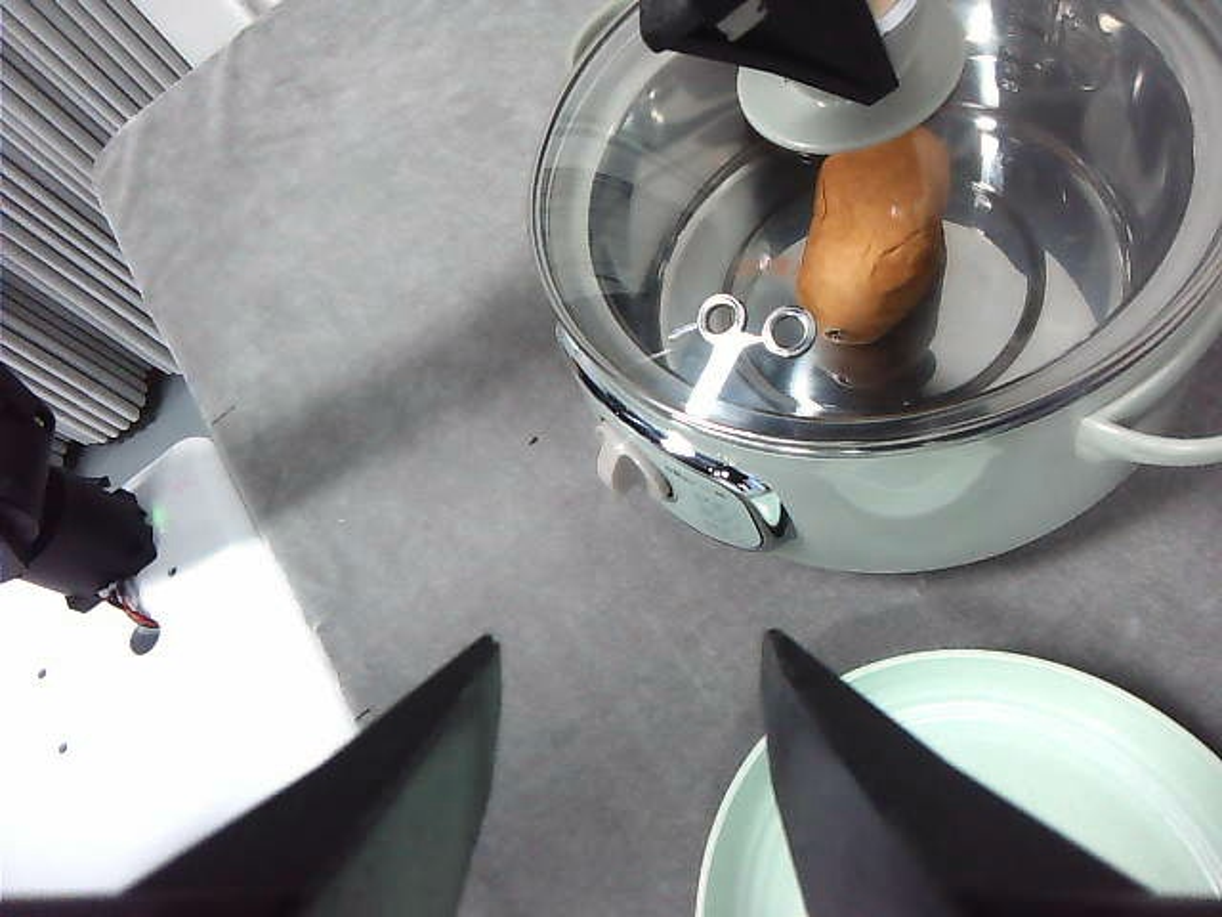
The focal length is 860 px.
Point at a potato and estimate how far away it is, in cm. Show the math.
Pixel: (875, 247)
Endpoints: (813, 221), (943, 248)
Span in the image = √((943 − 813)² + (248 − 221)²) = 133 px
True span ≈ 5.2 cm
Distance from the camera = focal length × true span ÷ span in the image = 860 × 5.2 ÷ 133 = 33.6 cm
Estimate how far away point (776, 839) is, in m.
0.336
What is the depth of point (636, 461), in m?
0.316
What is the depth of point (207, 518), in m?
0.506
